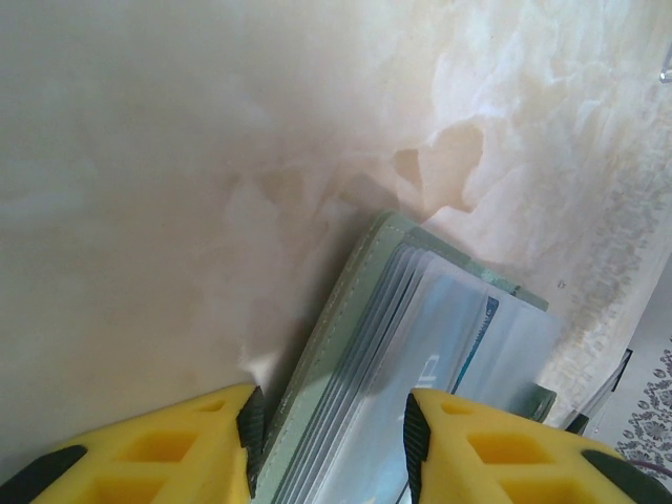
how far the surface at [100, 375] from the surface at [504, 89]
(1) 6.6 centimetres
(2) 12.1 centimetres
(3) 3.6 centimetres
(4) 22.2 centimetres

(2) 12.1 centimetres

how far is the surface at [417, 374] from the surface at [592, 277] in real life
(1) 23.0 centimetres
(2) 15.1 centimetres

(1) 23.0 centimetres

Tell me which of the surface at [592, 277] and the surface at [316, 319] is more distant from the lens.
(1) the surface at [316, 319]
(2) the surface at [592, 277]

(2) the surface at [592, 277]

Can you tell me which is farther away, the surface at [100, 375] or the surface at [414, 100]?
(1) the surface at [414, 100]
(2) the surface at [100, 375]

(1) the surface at [414, 100]

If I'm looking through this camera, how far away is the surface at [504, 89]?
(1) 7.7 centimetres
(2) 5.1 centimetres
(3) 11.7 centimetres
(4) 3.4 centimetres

(3) 11.7 centimetres

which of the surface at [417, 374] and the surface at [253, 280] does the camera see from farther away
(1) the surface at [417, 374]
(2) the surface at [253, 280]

(1) the surface at [417, 374]

